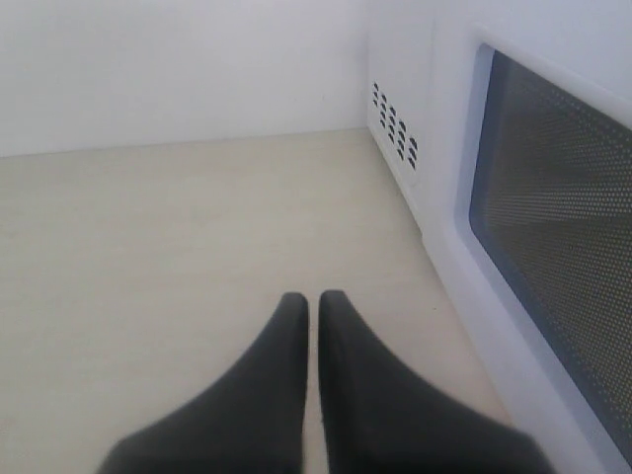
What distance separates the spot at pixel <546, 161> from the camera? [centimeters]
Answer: I'd say 23.9 cm.
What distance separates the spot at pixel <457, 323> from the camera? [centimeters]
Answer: I'd say 36.8 cm.
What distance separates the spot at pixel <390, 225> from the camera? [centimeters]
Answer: I'd say 48.3 cm.
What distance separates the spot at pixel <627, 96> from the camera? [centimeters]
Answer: I'd say 16.6 cm.
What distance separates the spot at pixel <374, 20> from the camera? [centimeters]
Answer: I'd say 56.0 cm.
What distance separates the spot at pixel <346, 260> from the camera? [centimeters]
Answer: I'd say 43.8 cm.
